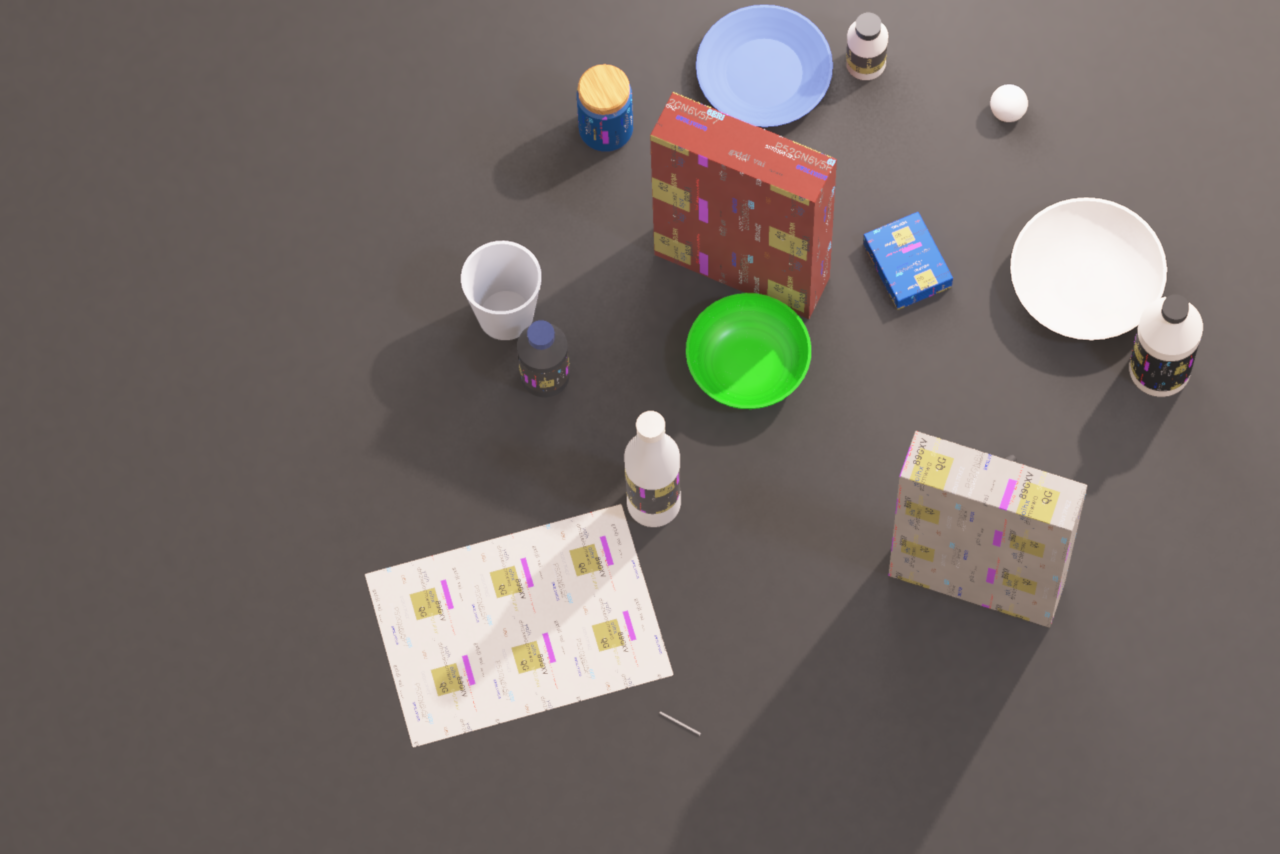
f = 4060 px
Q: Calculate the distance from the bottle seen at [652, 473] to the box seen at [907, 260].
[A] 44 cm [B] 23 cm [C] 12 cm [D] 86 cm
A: [A]
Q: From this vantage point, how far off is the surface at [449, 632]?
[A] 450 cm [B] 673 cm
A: [A]
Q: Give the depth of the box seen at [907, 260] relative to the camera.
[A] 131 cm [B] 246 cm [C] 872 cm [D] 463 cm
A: [D]
